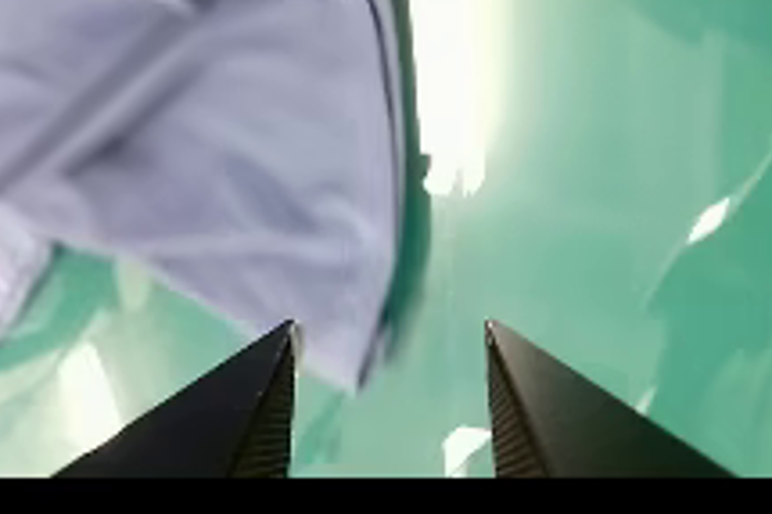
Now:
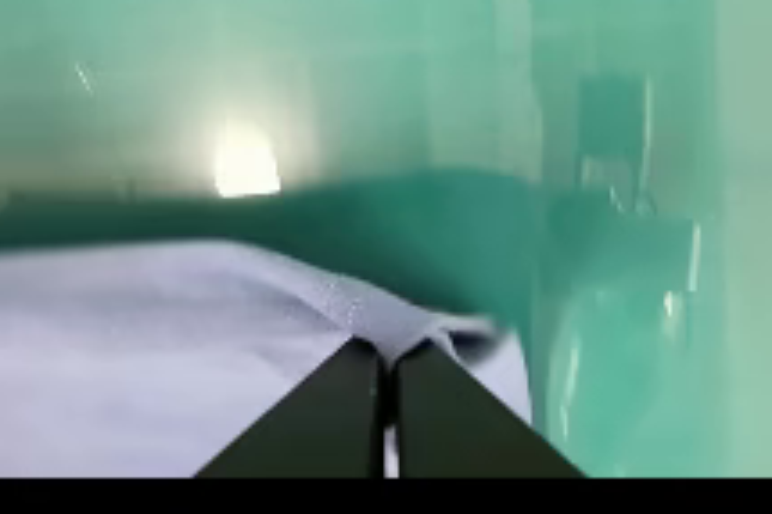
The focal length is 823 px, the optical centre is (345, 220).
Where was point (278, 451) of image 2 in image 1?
on the gripper
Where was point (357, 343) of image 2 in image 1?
on the gripper
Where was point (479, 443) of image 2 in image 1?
on the gripper
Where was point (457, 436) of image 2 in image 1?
on the gripper
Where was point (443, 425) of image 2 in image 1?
on the gripper
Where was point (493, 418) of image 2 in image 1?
on the gripper
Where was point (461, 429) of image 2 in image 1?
on the gripper
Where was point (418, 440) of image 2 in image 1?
on the gripper
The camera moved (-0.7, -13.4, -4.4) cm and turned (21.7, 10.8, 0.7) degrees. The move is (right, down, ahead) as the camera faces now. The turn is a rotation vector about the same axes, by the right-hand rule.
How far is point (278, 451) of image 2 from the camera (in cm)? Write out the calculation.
In image 1: it moves with the camera, so can't triangulate
Depth ≈ 11.0 cm
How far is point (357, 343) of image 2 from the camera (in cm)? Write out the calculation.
In image 1: it moves with the camera, so can't triangulate
Depth ≈ 15.4 cm
